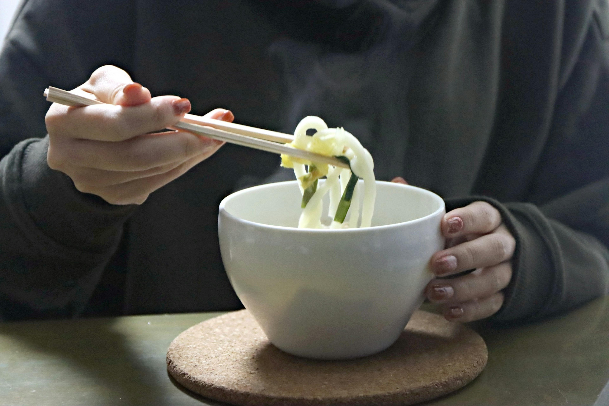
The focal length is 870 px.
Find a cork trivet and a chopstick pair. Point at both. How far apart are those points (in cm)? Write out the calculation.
Cork trivet: pixel (308, 381), depth ≈ 51.2 cm
Chopstick pair: pixel (215, 130), depth ≈ 52.7 cm
Gap in the image plane ≈ 16.0 cm
Depth gap = 52.7 - 51.2 = 1.5 cm
Distance = √(gap in the image plane² + depth gap²) = √(16.0² + 1.5²) = 16.1 cm
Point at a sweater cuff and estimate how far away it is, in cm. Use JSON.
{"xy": [524, 259], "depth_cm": 60.3}
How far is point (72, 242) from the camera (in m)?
0.69
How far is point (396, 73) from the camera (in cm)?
82.4
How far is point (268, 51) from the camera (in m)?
0.82
